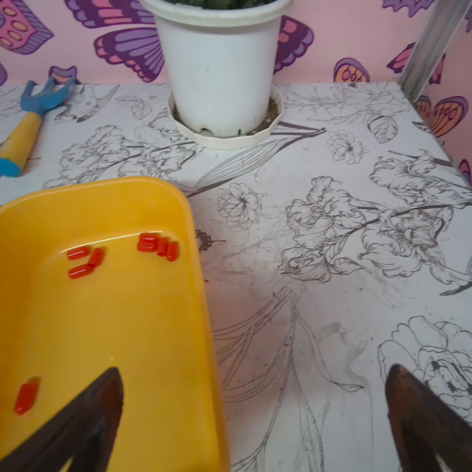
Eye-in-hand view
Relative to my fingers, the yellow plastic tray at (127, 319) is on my left.
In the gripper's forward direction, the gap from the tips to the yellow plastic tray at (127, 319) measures 0.112 metres.
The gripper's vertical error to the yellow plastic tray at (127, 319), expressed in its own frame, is 0.079 metres down.
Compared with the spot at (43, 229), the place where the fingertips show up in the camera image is lower.
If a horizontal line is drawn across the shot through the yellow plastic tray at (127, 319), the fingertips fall below it.
